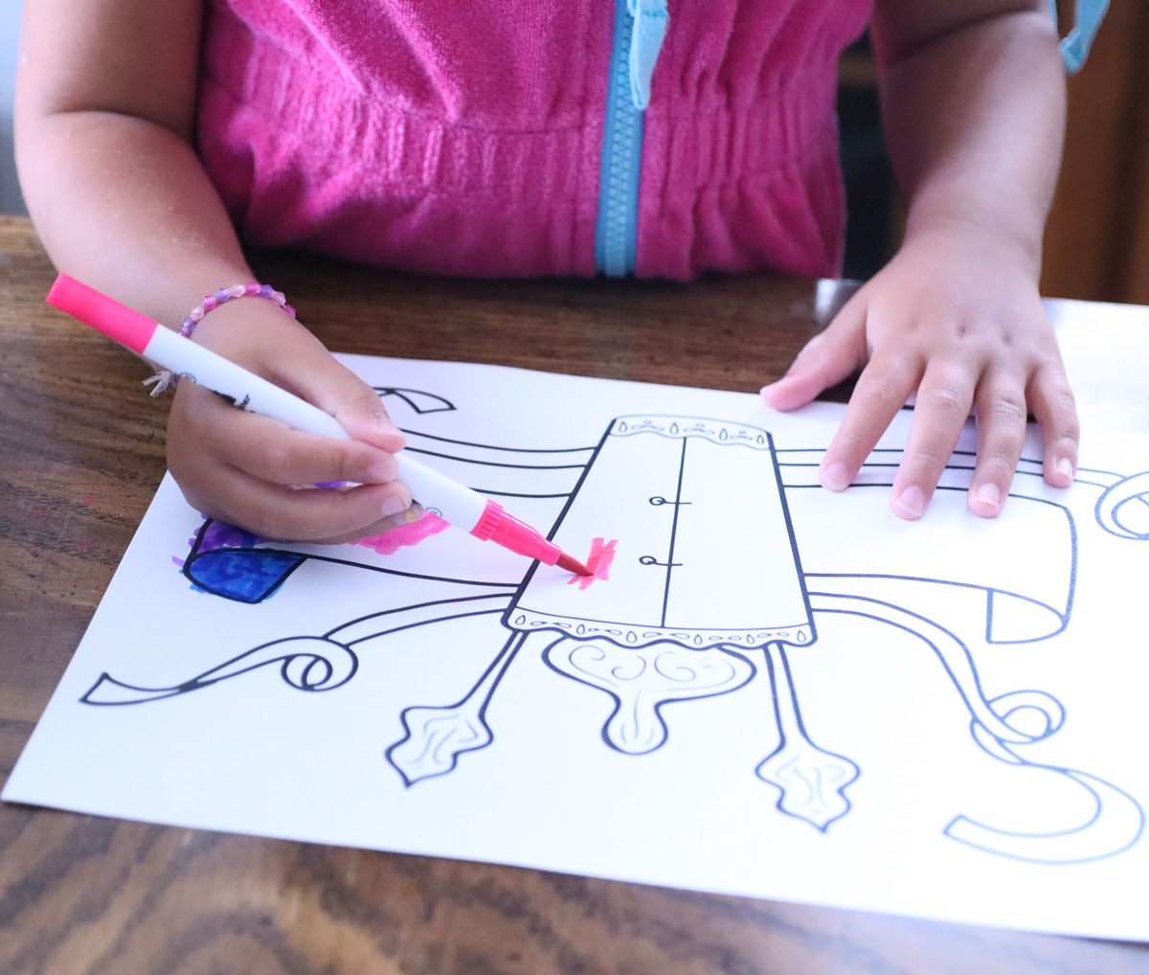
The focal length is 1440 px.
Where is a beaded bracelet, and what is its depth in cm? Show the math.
Pixel: (206, 307)
Opposite edges: (144, 380), (269, 284)
Size in pixels = sqrt((269 - 144)^2 + (380 - 284)^2) = 158 px
True size: about 3.8 cm
Distance = focal length * true size / size in pixels = 1440 * 3.8 / 158 = 34.6 cm
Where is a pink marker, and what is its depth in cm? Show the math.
Pixel: (295, 417)
Opposite edges: (52, 287), (590, 573)
Size in pixels = sqrt((590 - 52)^2 + (573 - 287)^2) = 609 px
True size: about 13.0 cm
Distance = focal length * true size / size in pixels = 1440 * 13.0 / 609 = 30.7 cm
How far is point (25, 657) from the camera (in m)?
0.290
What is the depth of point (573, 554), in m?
0.319
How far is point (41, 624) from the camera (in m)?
0.297
